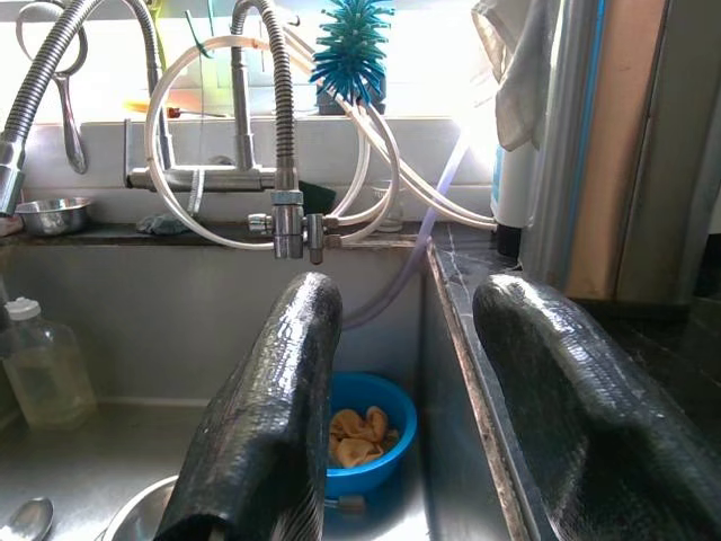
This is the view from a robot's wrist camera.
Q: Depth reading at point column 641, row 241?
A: 28.6 centimetres
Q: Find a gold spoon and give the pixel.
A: Not visible
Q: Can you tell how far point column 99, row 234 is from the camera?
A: 53.4 centimetres
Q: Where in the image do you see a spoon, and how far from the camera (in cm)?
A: column 23, row 520, 42.6 centimetres
